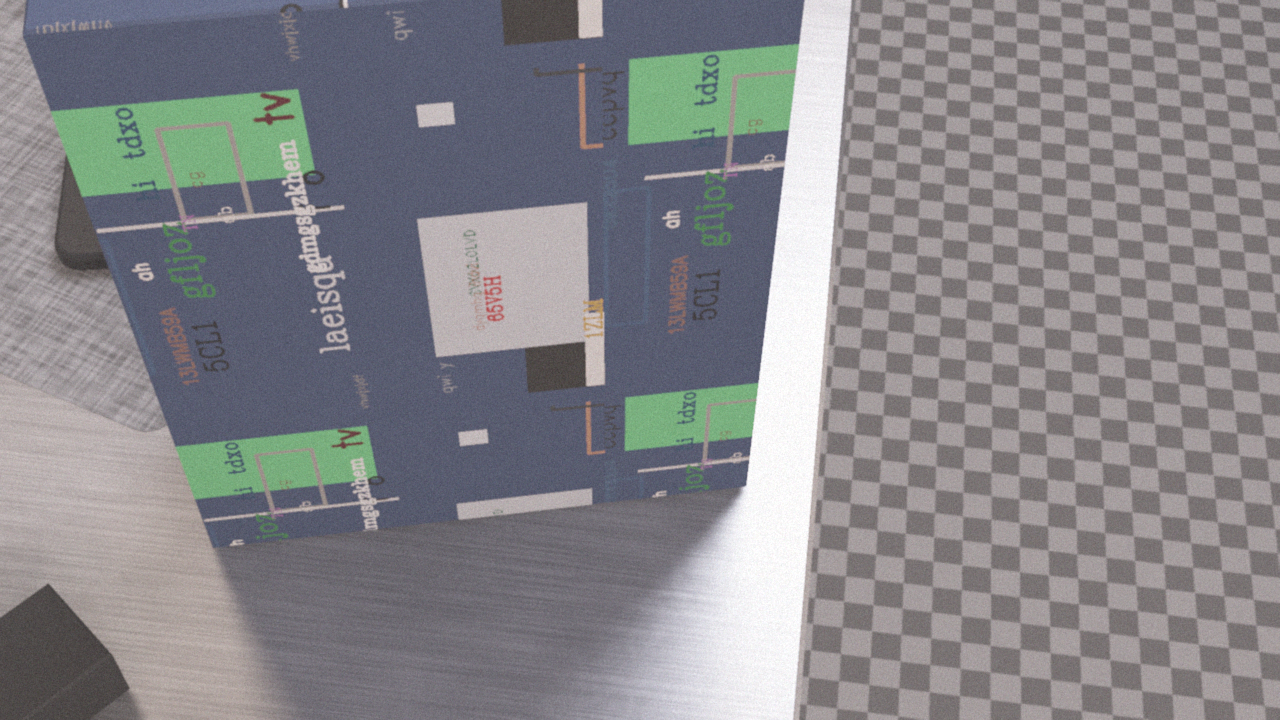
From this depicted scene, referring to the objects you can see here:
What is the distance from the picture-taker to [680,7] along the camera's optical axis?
0.374 meters

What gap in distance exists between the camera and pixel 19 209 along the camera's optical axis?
606 mm

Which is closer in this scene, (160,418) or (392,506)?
(392,506)

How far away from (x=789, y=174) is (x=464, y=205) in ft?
0.757

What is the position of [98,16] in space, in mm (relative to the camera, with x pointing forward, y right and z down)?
(356, -114, -73)

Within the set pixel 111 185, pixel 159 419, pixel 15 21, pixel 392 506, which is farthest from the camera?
pixel 15 21

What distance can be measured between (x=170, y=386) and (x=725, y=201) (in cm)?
15.8

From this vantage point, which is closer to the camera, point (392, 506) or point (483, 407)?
point (483, 407)

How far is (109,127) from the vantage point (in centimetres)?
37.8

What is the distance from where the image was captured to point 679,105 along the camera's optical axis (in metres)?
0.398

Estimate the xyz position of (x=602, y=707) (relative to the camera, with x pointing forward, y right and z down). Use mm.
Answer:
(493, -11, 102)

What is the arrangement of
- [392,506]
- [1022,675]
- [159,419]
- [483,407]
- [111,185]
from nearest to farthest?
1. [111,185]
2. [483,407]
3. [392,506]
4. [159,419]
5. [1022,675]

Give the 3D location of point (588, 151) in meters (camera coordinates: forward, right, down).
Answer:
(0.406, -0.012, -0.050)

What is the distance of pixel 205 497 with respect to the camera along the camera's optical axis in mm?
500

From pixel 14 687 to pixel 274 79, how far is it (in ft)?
0.668

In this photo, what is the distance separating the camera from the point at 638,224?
1.410 feet

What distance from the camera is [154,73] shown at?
0.367m

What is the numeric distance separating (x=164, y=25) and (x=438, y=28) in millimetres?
58

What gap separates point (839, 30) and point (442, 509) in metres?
0.268

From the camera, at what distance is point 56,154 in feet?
2.041

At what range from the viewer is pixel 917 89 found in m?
1.560

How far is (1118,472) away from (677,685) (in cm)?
88.8
